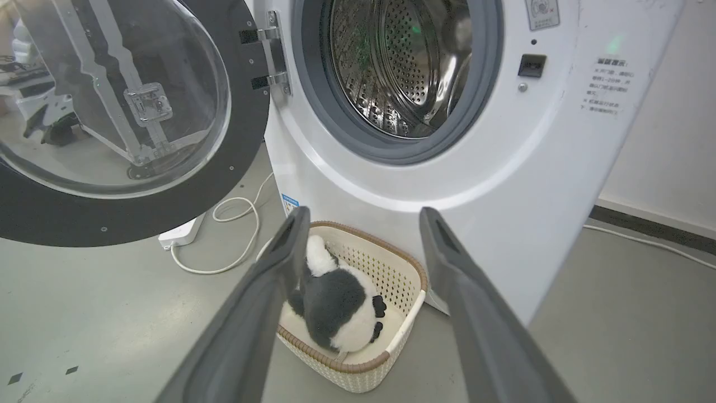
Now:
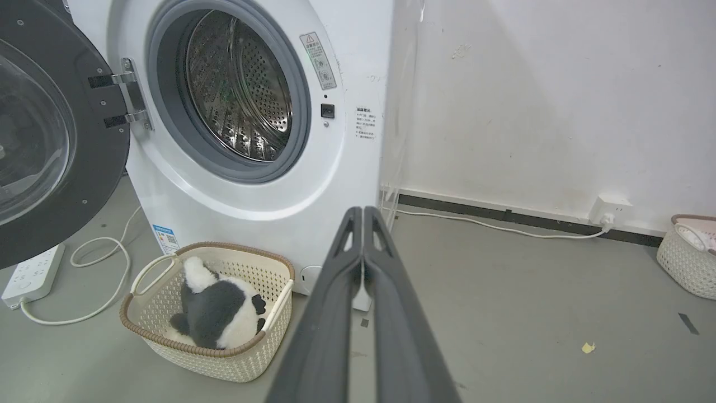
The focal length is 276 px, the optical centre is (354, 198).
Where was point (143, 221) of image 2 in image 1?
[274, 187]
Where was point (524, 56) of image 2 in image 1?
out of view
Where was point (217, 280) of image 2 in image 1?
[337, 266]
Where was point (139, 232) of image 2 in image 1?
[269, 196]
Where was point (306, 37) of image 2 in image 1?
out of view
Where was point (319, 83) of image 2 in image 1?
[526, 20]
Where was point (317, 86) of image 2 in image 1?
[522, 25]
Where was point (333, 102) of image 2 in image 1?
[546, 51]
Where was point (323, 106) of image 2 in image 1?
[526, 58]
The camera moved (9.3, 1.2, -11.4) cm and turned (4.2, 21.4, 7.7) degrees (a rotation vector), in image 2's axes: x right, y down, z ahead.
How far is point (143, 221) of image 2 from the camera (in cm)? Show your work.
In image 1: (274, 187)
Lens distortion: small
Without the rotation = (274, 187) rotated by (-4.2, -21.4, -7.7) degrees = (142, 228)
Parallax in y = 228 - 221 = 7 px, too small to triangulate
Depth by eye ≈ 97.4 cm
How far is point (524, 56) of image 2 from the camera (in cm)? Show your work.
In image 1: out of view, so can't triangulate
Depth by eye ≈ 74.8 cm
